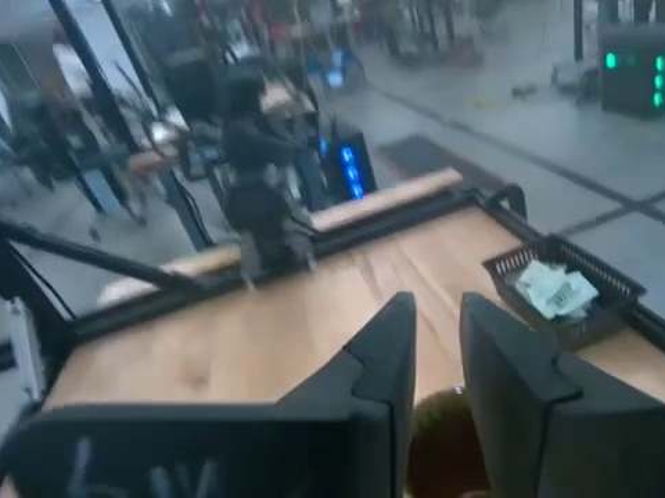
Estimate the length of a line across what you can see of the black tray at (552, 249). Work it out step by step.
True size ≈ 16.3 cm
Edges: (503, 253), (620, 328)
Size in the image = √((620 - 503)² + (328 - 253)²) = 139 px
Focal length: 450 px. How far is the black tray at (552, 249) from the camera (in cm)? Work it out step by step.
Depth = focal length · true size / size in the image = 450 · 16.3 / 139 = 52.8 cm
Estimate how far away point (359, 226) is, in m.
0.81
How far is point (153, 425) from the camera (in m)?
0.03
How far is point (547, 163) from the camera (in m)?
2.94
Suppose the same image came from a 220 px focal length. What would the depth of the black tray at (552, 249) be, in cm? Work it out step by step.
Depth = focal length · true size / size in the image = 220 · 16.3 / 139 = 25.8 cm
